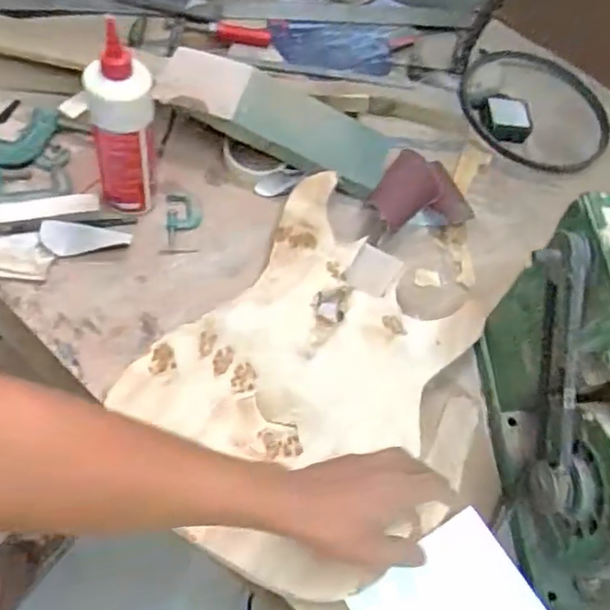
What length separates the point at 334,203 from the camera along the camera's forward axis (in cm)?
80.8

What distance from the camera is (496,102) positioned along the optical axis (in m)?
0.907

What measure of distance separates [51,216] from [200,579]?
2.530ft

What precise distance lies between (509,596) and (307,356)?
0.940 ft

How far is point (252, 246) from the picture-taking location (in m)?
0.739

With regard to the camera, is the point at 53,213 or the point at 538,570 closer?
the point at 538,570

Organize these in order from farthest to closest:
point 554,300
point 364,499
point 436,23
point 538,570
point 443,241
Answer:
1. point 436,23
2. point 443,241
3. point 538,570
4. point 554,300
5. point 364,499

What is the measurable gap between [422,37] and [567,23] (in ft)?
0.983

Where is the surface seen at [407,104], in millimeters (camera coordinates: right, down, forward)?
(144, -282, 887)

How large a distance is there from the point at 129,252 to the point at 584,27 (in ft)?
2.886

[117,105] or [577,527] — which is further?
[117,105]

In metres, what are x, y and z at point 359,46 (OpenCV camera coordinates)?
(0.082, -0.389, 0.947)

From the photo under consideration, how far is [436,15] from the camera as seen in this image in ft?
3.281

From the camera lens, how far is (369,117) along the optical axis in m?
0.866

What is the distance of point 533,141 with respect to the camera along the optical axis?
91.4 cm

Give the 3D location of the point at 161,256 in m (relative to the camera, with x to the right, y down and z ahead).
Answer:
(-0.166, -0.057, 0.730)

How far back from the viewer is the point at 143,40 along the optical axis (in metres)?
0.867

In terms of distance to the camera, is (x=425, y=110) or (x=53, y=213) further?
(x=425, y=110)

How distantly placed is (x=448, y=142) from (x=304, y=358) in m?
0.417

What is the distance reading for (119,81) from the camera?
0.614m

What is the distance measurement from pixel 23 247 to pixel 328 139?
1.281 ft

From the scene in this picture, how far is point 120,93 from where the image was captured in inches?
24.25

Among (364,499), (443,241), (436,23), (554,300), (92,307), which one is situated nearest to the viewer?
(364,499)
